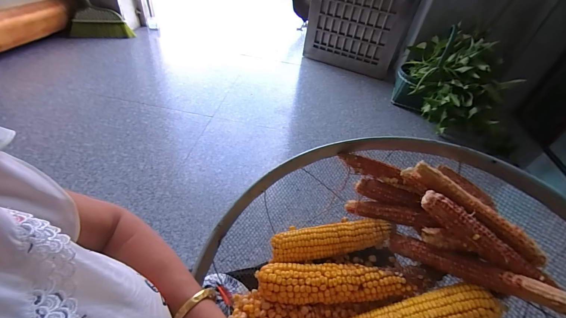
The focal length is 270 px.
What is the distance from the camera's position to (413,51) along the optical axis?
1.53m

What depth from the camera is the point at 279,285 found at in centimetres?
36.6

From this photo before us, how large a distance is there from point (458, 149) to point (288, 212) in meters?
0.29

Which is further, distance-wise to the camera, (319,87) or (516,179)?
(319,87)

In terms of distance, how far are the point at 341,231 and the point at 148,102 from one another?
1.22m

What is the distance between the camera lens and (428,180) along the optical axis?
0.38 metres

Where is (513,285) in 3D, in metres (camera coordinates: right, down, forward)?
(0.268, 0.147, 0.312)

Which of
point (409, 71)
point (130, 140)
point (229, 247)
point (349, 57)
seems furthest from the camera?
point (349, 57)

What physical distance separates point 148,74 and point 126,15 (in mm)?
508

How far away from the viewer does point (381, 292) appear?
0.36 metres

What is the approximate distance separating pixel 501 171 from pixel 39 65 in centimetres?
190.1

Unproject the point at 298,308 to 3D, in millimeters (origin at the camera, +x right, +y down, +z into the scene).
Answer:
(21, 209, 376)

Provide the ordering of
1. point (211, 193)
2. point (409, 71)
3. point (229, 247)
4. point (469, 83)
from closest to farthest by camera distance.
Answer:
point (229, 247) < point (211, 193) < point (469, 83) < point (409, 71)

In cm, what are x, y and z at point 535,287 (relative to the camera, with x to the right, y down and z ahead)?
(28.4, 14.4, 30.1)

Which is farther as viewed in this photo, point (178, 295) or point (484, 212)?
point (484, 212)

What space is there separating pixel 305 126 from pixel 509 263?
106.2 cm

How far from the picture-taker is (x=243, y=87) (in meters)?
1.52

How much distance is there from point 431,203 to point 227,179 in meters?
0.79

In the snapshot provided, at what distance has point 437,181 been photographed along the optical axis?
367 millimetres

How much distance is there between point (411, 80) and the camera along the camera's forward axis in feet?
4.72

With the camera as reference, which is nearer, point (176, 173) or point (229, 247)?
point (229, 247)

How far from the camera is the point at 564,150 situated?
1716 mm

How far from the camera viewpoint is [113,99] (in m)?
1.25
